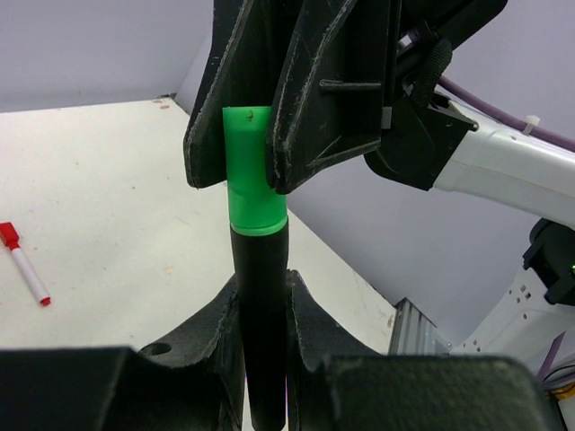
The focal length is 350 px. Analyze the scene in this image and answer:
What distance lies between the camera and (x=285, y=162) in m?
0.078

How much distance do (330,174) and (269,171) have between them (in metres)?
0.708

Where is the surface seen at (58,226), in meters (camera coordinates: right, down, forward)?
(-0.284, 0.010, 0.421)

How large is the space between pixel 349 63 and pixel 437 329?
807 millimetres

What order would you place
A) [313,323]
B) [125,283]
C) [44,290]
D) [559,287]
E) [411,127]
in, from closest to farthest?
[313,323]
[411,127]
[559,287]
[44,290]
[125,283]

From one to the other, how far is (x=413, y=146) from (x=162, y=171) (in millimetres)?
486

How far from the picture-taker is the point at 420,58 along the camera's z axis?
0.213 m

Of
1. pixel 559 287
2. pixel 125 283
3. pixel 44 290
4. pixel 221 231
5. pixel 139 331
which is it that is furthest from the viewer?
pixel 221 231

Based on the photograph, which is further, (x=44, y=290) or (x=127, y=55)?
(x=127, y=55)

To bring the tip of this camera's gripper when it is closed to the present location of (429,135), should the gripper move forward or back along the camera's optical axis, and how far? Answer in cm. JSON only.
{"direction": "forward", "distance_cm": 7.1}

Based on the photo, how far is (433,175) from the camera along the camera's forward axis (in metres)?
0.243

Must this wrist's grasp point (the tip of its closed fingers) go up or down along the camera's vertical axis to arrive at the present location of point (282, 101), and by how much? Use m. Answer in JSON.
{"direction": "up", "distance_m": 0.051}

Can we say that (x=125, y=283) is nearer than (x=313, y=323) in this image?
No

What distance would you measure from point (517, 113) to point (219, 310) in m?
0.671

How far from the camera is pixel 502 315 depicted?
1.301ft

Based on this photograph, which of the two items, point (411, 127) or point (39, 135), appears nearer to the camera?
point (411, 127)

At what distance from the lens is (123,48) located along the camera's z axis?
604mm

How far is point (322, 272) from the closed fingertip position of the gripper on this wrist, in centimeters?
55.7

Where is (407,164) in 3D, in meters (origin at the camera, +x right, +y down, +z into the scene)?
(0.075, -0.035, 0.228)

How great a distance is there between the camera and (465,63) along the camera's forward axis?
1.965 ft

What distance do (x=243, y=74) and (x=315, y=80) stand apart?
20 mm

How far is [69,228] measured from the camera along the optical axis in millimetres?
428

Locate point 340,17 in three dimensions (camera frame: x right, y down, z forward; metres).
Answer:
(0.014, -0.058, 0.101)

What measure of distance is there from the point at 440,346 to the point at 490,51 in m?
0.593

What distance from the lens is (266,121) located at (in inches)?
3.17

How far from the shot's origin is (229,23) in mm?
94

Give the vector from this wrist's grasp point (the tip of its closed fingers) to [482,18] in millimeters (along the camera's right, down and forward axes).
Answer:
(118, -140, 52)
